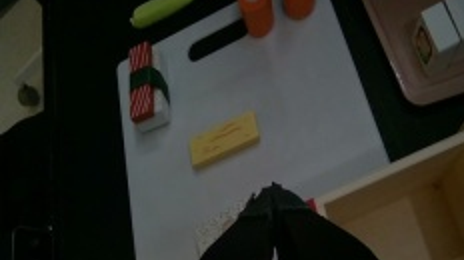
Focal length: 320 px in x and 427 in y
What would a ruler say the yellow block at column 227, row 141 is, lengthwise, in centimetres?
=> About 7.7 cm.
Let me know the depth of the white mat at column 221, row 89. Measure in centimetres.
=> I'd say 37.0 cm.
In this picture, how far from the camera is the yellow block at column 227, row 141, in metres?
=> 0.335 m.
